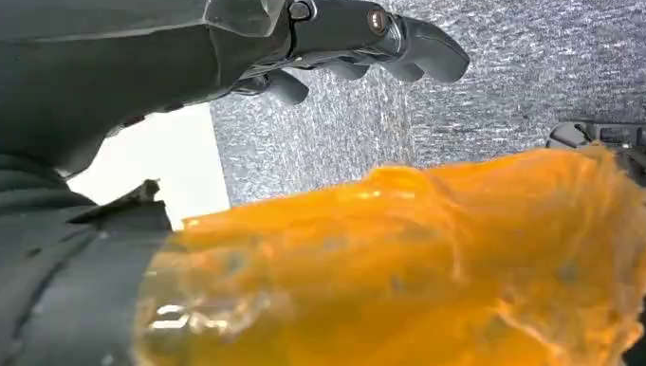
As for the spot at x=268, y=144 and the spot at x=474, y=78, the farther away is the spot at x=268, y=144.
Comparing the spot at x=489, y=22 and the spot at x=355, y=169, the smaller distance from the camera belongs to the spot at x=489, y=22.
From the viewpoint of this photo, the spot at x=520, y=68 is 20.9 inches away.
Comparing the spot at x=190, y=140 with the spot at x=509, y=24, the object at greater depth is the spot at x=190, y=140.
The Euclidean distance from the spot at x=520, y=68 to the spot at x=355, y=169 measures 15.2 inches.
